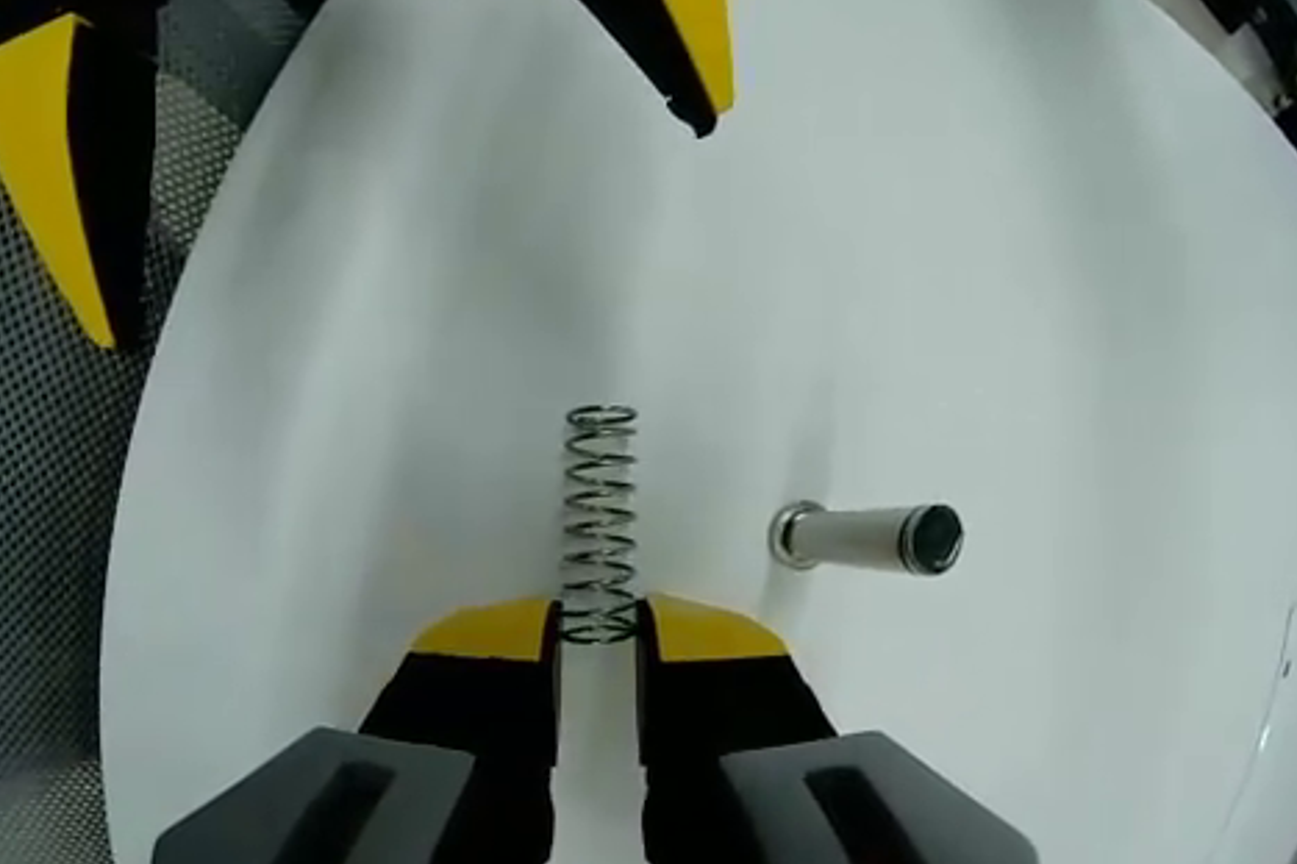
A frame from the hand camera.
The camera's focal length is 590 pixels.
Q1. What's the spring's width? Give it in centimetres.
A1. about 1.6 centimetres

